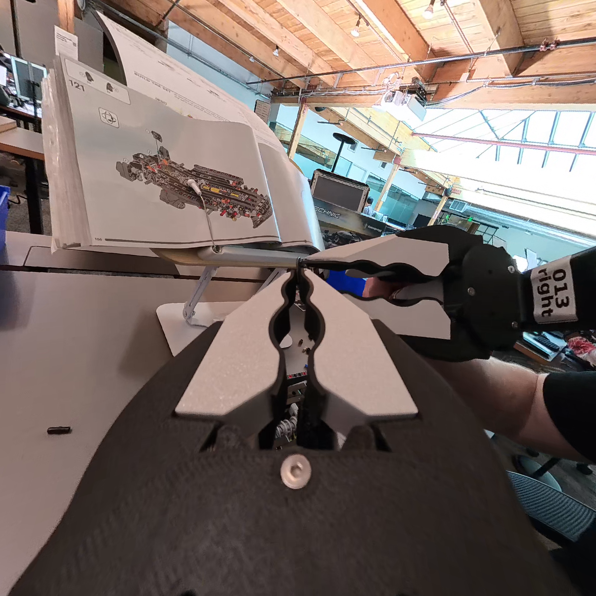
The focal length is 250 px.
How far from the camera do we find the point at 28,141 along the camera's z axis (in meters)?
1.328

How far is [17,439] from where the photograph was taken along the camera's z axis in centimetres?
22.7

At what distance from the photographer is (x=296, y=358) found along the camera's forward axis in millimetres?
468

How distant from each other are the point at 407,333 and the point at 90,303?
18.97 inches

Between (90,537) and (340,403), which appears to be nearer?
(90,537)

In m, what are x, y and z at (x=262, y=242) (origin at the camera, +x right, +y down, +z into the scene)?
(-0.050, -0.078, 0.352)

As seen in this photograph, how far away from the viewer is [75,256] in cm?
51.6

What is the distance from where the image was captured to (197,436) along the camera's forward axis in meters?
0.059

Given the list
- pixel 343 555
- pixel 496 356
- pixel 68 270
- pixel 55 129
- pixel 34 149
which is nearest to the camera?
pixel 343 555

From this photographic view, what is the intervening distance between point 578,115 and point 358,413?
21.202 feet

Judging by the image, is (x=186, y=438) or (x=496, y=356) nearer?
(x=186, y=438)

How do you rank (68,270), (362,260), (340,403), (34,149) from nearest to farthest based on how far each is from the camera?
(340,403) → (362,260) → (68,270) → (34,149)

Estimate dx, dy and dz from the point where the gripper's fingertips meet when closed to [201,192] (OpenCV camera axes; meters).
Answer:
(-0.126, -0.122, 0.173)

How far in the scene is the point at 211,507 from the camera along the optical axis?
0.044m

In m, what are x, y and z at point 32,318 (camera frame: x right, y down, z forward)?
(-0.369, 0.028, 0.348)

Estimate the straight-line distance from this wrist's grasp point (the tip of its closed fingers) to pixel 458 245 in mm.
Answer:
117

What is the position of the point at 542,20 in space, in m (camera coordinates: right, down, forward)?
(2.721, -3.091, 2.784)

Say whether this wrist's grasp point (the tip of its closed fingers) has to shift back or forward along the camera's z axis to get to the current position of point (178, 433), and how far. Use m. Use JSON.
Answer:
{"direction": "back", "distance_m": 0.092}

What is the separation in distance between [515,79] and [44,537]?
214.13 inches

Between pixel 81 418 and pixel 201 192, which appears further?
pixel 201 192

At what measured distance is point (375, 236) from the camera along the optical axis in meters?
0.914

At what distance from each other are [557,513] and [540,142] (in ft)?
21.328

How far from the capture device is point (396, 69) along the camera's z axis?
179.96 inches

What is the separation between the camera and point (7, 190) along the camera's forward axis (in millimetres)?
447

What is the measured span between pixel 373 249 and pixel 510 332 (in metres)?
0.113

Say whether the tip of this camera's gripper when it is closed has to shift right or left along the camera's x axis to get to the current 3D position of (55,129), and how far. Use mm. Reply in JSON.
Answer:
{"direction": "left", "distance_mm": 245}
